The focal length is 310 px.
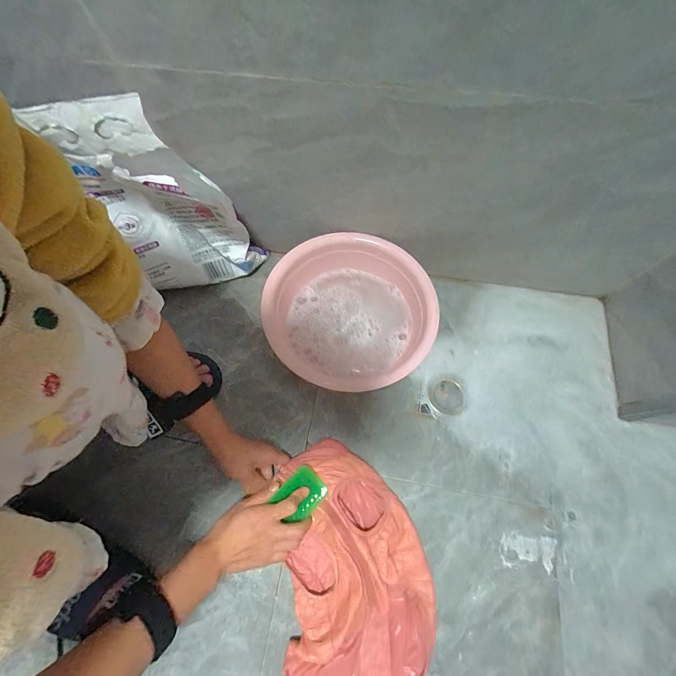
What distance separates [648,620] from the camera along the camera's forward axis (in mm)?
441

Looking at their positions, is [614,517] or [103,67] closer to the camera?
[103,67]

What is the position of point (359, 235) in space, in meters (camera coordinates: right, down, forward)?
(0.039, -0.185, 0.565)

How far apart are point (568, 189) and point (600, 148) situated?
5.7cm

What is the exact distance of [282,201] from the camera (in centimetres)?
54.4

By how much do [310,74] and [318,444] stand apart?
50.4 cm

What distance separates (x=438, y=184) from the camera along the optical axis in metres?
0.452

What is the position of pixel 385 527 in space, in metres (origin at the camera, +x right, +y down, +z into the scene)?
(0.070, 0.276, 0.458)

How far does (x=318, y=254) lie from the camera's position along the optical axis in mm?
584

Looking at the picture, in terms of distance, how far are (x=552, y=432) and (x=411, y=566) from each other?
31.7 centimetres

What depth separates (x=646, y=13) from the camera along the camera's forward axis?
25.9cm

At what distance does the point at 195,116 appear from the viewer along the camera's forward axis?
0.422m

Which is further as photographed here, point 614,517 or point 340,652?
point 614,517

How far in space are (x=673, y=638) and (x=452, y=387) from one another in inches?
17.05

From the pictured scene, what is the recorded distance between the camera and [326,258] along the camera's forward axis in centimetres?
59.6

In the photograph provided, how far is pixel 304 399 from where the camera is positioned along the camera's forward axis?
0.556 meters

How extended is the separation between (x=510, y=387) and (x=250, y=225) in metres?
0.565

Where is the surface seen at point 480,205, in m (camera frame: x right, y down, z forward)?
(0.215, -0.201, 0.476)

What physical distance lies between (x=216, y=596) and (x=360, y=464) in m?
0.273

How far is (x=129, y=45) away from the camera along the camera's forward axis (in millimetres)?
358
